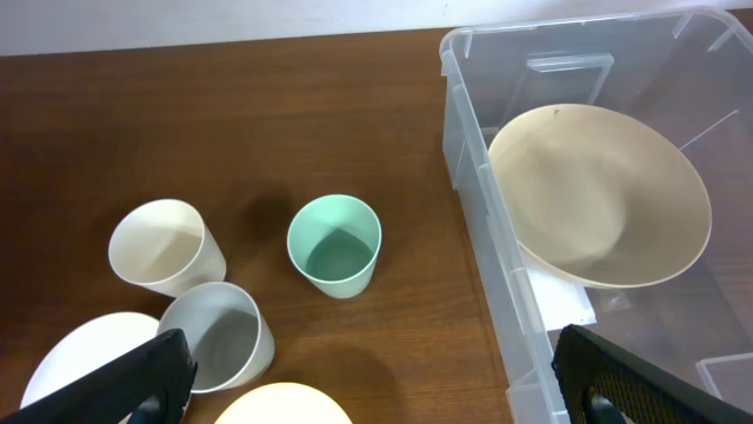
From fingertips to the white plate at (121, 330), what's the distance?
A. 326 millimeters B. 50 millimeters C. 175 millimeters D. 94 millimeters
A
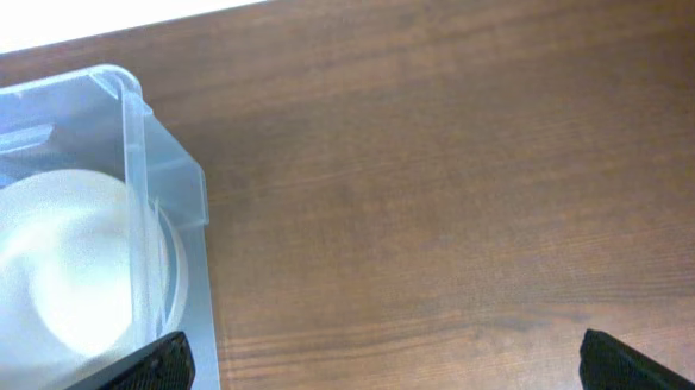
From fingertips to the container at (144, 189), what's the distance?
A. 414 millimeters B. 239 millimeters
B
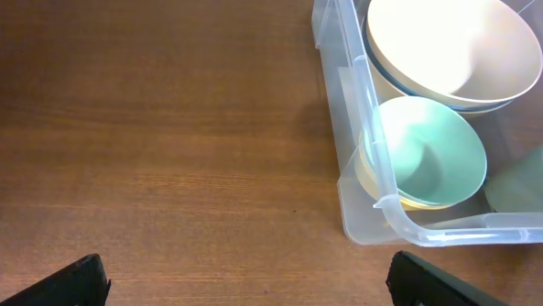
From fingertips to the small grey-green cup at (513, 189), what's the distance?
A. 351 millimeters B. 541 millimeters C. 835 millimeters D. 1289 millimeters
A
